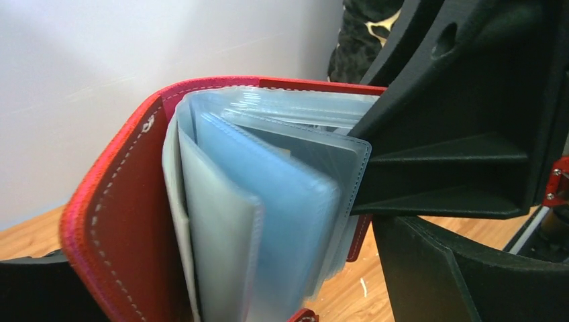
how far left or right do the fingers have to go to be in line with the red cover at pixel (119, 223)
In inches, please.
left by 1.5
